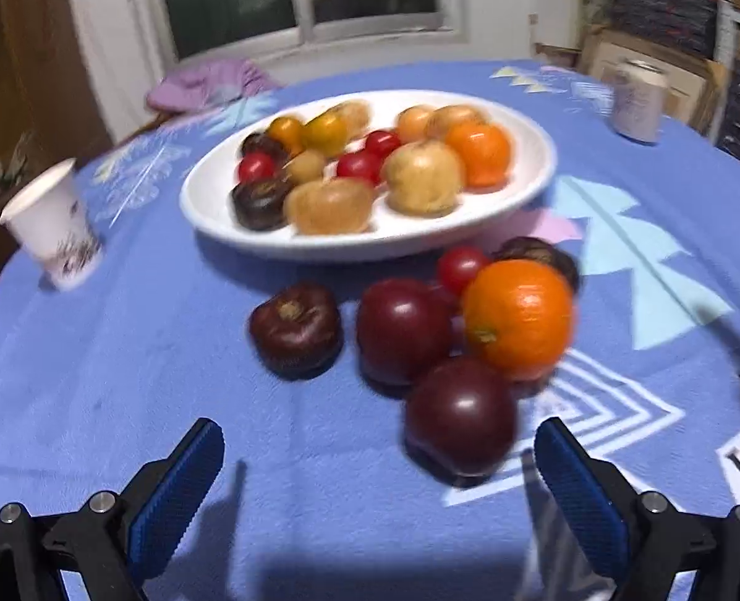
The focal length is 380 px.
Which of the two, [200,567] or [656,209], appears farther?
[656,209]

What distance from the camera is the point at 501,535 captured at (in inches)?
4.01

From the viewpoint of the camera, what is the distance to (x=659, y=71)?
10.24 inches

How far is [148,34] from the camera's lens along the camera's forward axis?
950 mm

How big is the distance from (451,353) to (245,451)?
8.8 cm

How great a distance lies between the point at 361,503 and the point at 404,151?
0.175 meters

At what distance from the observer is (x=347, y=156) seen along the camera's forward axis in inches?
8.92

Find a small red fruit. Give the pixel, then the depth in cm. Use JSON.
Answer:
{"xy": [462, 268], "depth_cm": 16.0}

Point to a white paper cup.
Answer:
[54,225]

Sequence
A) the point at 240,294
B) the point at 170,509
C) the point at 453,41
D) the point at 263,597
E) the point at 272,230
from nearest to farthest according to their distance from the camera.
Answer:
the point at 170,509, the point at 263,597, the point at 240,294, the point at 272,230, the point at 453,41

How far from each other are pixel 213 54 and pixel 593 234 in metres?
1.495

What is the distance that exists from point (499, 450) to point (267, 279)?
0.492 feet

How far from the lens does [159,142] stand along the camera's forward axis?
44.9 cm

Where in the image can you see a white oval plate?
(533,182)

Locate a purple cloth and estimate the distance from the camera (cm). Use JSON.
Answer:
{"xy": [211, 86], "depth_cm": 89.1}

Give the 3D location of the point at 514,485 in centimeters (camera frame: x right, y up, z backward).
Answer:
(5.0, -6.4, -11.4)

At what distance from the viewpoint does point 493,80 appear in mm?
470

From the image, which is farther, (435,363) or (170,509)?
(435,363)

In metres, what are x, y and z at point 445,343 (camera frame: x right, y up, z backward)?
(0.027, -0.016, -0.136)

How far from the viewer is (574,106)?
39.0 centimetres

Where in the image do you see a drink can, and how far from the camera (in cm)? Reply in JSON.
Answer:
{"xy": [641, 98], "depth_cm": 27.9}

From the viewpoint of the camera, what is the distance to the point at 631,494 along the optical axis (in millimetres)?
63
